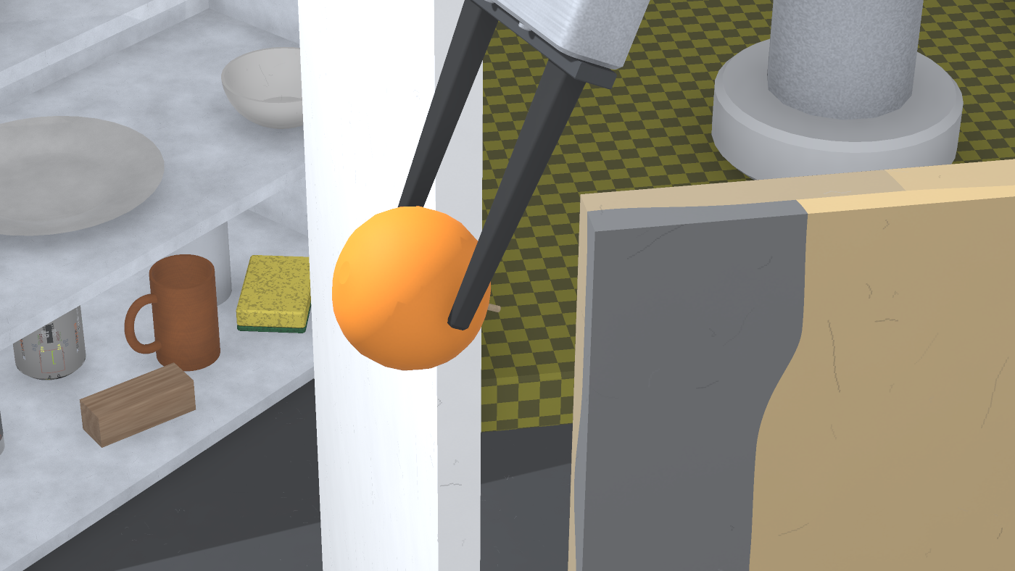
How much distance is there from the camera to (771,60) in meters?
1.179

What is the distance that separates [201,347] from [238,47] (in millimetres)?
332

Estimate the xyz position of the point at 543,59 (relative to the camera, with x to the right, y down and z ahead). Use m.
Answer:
(0.020, -0.129, 1.290)

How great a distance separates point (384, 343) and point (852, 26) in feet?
1.356

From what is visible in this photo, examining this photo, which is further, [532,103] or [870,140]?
[870,140]

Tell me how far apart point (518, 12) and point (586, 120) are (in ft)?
1.446

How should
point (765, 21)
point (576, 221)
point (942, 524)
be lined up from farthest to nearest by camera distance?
point (765, 21)
point (576, 221)
point (942, 524)

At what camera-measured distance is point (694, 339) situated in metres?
0.640

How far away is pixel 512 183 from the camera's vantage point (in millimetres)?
788

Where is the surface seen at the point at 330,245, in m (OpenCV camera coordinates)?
(-0.122, -0.028, 1.559)

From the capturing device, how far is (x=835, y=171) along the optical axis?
1.148 m

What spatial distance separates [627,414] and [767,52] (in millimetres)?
605

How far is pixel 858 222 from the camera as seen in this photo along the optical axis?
24.74 inches

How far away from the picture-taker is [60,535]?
211.1 cm

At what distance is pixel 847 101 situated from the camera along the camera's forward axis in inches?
45.51

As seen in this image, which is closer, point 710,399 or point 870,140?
point 710,399

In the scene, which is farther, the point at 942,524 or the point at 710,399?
the point at 942,524

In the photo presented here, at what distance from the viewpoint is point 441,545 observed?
1060mm

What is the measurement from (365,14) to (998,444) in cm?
57.7

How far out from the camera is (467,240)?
82.3 cm

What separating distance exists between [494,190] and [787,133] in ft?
0.502

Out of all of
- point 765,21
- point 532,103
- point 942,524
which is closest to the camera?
point 942,524

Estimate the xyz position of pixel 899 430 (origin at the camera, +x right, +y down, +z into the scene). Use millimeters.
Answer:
(116, 43, 672)
